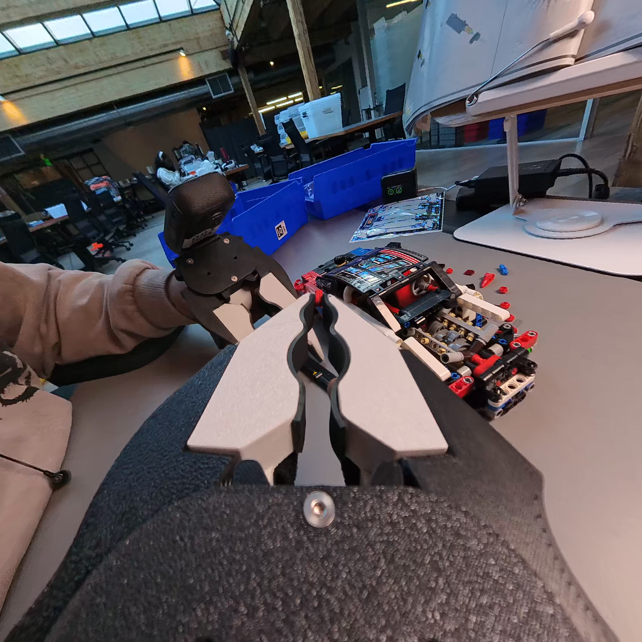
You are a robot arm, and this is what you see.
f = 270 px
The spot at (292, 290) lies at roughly 27 cm from the camera.
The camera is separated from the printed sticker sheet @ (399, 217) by 53 cm.
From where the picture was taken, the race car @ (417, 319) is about 21 cm away.
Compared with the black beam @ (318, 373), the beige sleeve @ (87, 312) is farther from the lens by 9 cm.
